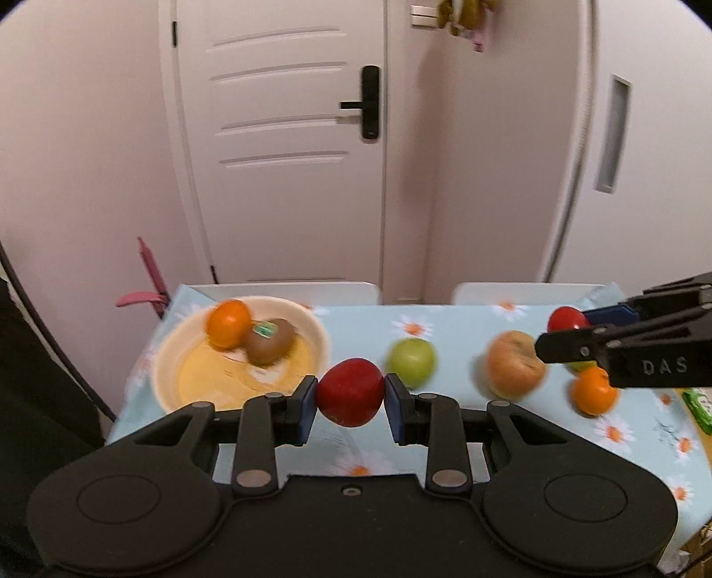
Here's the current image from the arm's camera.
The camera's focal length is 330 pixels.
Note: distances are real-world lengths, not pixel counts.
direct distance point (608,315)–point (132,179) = 1.186 metres
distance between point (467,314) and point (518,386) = 0.159 metres
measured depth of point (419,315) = 0.434 metres
